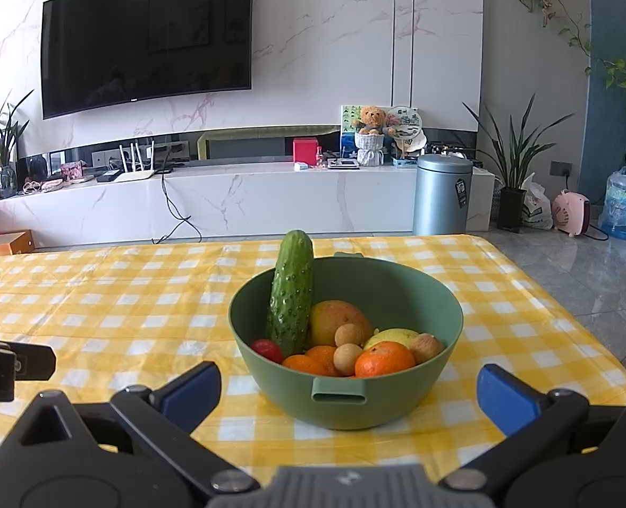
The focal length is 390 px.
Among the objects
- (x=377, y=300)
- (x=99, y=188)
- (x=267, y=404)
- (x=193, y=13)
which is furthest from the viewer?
(x=99, y=188)

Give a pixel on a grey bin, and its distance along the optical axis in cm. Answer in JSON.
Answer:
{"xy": [441, 193], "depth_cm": 159.1}

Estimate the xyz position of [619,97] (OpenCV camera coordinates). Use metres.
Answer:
(1.915, -1.037, 1.825)

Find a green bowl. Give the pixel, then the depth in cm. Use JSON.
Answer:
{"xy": [409, 408], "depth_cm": 28.5}

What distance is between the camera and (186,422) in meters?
0.102

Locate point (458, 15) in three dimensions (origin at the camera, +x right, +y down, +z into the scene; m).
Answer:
(0.733, -1.276, 1.720)

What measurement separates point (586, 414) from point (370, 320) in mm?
343

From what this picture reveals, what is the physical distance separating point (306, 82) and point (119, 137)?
103.8cm

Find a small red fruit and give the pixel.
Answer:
[267,350]

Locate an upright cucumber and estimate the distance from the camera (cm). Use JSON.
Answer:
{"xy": [291, 302], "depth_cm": 34.2}

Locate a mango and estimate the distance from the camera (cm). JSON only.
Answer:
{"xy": [338, 320], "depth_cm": 35.0}

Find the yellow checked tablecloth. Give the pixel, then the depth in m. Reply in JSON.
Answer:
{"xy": [117, 296], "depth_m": 0.510}

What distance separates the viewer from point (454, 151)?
6.376ft

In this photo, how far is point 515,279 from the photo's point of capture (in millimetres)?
528

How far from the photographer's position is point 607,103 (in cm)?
185.4

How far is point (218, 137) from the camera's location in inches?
77.47

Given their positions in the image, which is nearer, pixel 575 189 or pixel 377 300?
pixel 377 300

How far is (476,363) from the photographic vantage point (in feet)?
1.177

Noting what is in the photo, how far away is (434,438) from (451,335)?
0.085 metres

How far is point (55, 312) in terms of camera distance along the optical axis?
0.470 meters

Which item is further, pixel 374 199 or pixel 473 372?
pixel 374 199

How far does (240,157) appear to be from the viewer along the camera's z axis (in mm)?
2019

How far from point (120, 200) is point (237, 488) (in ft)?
6.544
